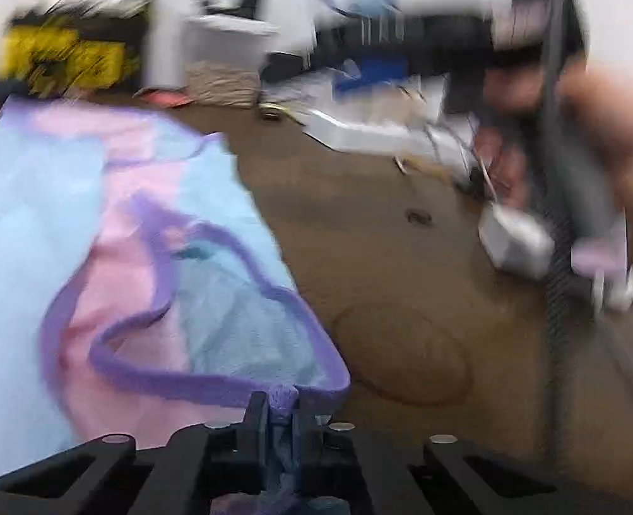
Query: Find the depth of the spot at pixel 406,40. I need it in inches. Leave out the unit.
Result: 8.3
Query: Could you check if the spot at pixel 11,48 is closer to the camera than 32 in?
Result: Yes.
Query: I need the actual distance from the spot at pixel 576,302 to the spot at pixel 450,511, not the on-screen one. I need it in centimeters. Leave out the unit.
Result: 34.9
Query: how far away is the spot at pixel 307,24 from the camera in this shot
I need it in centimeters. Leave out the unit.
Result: 68.3
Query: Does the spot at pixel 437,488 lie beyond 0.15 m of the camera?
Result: No.
